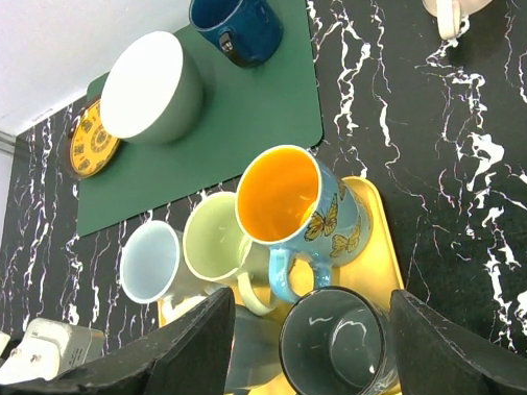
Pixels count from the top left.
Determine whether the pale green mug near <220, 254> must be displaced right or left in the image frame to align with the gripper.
right
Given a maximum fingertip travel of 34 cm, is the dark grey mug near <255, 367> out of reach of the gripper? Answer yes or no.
No
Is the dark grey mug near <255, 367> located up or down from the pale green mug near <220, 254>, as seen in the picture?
down
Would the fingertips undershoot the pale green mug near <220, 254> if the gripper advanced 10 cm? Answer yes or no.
Yes
